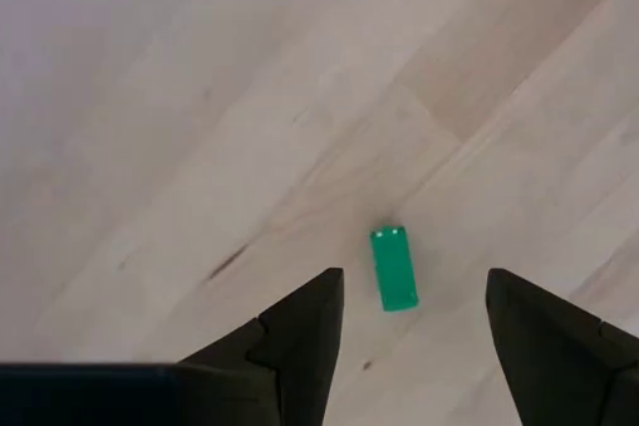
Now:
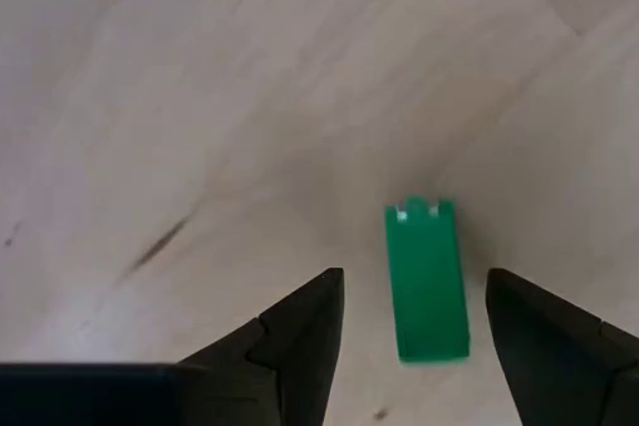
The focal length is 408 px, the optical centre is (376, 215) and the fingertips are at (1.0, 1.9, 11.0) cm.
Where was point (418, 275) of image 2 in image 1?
[389, 264]
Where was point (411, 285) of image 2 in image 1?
[386, 269]
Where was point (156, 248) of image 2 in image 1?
[223, 265]
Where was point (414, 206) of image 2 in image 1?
[386, 229]
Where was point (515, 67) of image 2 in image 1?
[431, 159]
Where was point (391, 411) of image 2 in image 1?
[375, 361]
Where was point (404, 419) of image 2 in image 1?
[386, 363]
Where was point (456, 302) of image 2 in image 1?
[411, 277]
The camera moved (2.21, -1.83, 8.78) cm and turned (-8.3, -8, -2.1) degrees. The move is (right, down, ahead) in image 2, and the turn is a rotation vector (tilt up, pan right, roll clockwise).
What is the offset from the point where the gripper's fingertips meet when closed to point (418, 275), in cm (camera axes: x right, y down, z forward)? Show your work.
Same point in image 1: (389, 264)
Lens distortion: small
Without the rotation = (389, 264) rotated by (8.3, 8, 2.1) degrees = (446, 206)
Shift in y = 206 - 275 = -69 px
Pixels from centre = 206 - 215 = -9 px
Depth = (focal length * move down - pixels from centre * move ahead) / shift = (408 * (-1.83) - (-9) * 8.78) / (-69) = (-746.64 - (-79.02)) / (-69) = -667.62 / (-69) = 9.7 cm
Right of the camera = (x - centre x) * depth / focal length = (418 - 376) * 9.7 / 408 = 1.0 cm
Down from the camera = (y - centre y) * depth / focal length = (275 - 215) * 9.7 / 408 = 1.4 cm
Offset = (right, down, depth) - fingertips = (1.0, 1.4, 9.7) - (1.0, 1.9, 11.0) = (0.0, -0.5, -1.3) cm
Would the fingertips close on that exact spot? yes
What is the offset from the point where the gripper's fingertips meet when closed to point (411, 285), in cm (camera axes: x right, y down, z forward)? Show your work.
Same point in image 1: (386, 269)
Lens distortion: small
Without the rotation = (386, 269) rotated by (8.3, 8, 2.1) degrees = (442, 211)
Shift in y = 211 - 285 = -74 px
Pixels from centre = 211 - 215 = -4 px
Depth = (focal length * move down - pixels from centre * move ahead) / shift = (408 * (-1.83) - (-4) * 8.78) / (-74) = (-746.64 - (-35.12)) / (-74) = -711.52 / (-74) = 9.6 cm
Right of the camera = (x - centre x) * depth / focal length = (411 - 376) * 9.6 / 408 = 0.8 cm
Down from the camera = (y - centre y) * depth / focal length = (285 - 215) * 9.6 / 408 = 1.6 cm
Offset = (right, down, depth) - fingertips = (0.8, 1.6, 9.6) - (1.0, 1.9, 11.0) = (-0.2, -0.3, -1.4) cm
Would the fingertips close on that exact spot? yes
